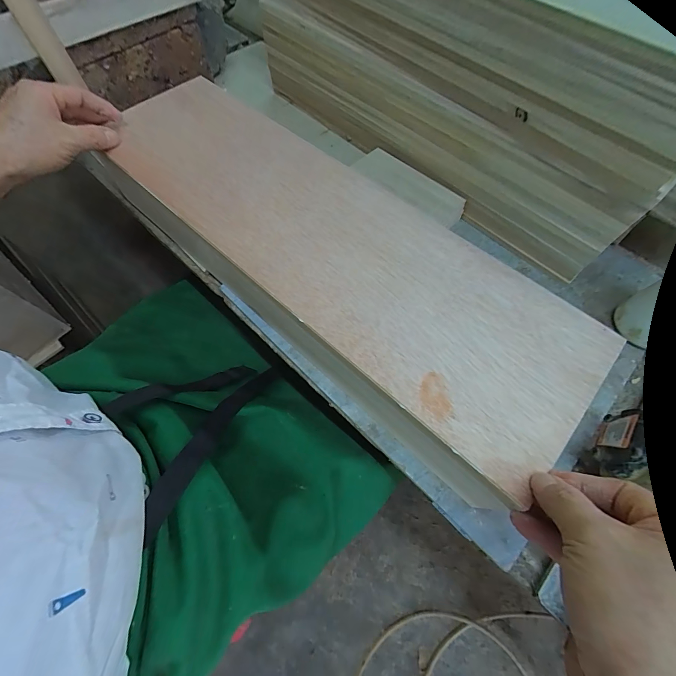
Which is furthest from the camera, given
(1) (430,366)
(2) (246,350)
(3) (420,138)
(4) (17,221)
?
(4) (17,221)

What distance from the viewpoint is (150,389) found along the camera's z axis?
1.137ft

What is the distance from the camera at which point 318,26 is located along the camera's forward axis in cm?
42.0

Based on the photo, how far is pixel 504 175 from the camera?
14.26 inches

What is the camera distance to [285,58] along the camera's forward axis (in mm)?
493

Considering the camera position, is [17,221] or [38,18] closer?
[38,18]

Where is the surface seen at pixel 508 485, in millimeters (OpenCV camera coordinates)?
(112, 97, 213)

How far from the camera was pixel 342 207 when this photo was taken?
320mm

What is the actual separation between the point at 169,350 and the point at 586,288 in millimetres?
527

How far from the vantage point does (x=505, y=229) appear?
403mm

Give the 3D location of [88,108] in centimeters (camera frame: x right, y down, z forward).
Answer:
(-26.0, -23.9, 33.8)

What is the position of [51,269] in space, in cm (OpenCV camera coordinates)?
(-108.2, -25.9, 122.1)

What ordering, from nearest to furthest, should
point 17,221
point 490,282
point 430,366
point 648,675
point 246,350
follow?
point 648,675, point 430,366, point 490,282, point 246,350, point 17,221

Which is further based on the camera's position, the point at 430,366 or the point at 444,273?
the point at 444,273

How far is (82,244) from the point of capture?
1266 millimetres

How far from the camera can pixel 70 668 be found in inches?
5.32

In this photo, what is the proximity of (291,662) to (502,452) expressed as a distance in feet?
2.825

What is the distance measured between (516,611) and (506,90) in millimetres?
1013

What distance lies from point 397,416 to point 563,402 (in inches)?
4.76

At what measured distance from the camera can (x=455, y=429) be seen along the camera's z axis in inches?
9.01

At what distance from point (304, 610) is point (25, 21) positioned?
110.4 centimetres

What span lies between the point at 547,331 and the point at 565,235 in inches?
6.32

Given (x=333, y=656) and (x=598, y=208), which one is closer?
(x=598, y=208)
